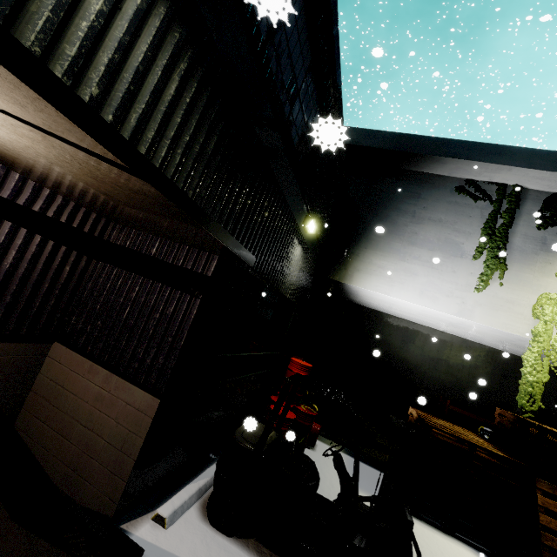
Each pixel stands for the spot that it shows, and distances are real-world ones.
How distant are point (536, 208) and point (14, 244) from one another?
1329 centimetres

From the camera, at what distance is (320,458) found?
724 cm

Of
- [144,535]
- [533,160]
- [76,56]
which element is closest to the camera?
[76,56]

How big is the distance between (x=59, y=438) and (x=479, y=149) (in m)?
12.7

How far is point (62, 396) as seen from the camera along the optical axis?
3768 millimetres

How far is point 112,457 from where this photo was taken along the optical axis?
3.37 meters

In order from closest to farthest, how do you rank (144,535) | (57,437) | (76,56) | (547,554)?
(76,56) → (144,535) → (57,437) → (547,554)

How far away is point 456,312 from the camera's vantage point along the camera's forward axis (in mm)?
9156

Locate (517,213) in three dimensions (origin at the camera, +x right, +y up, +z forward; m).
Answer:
(8.06, 2.19, 9.39)

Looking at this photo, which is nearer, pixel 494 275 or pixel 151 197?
pixel 151 197

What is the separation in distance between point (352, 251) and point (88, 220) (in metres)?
8.58

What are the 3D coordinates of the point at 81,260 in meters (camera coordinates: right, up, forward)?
(-2.86, 0.26, 4.04)

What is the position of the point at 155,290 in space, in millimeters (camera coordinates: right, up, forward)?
(-1674, -160, 3785)

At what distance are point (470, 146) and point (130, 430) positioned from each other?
1193cm

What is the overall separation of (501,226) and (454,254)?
1.69 m

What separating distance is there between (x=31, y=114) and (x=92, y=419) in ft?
11.9

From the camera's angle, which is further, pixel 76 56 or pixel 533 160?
pixel 533 160

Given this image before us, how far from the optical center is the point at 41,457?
3.63m

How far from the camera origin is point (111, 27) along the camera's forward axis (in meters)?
1.74

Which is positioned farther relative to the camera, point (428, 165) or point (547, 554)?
point (428, 165)

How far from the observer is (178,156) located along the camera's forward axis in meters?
2.53

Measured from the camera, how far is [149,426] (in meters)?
3.34

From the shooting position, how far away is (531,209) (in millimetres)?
9312
